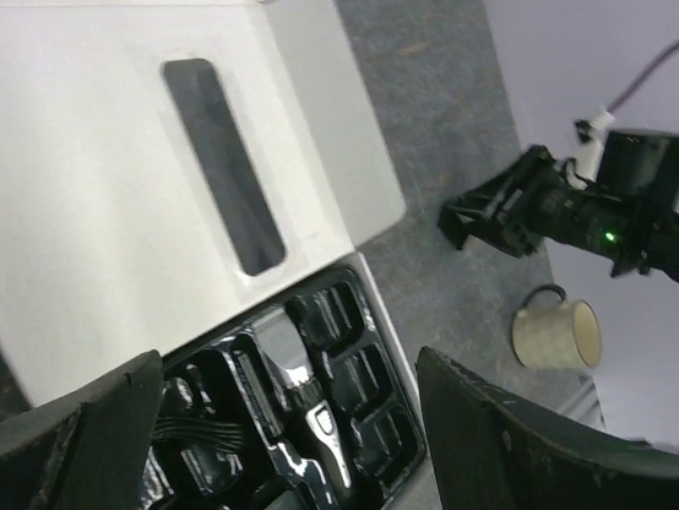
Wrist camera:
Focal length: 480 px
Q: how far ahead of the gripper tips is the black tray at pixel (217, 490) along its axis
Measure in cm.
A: 2.2 cm
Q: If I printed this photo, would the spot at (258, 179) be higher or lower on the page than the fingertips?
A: higher
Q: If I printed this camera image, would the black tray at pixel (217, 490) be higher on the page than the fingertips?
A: no
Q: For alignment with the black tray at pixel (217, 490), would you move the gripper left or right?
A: left
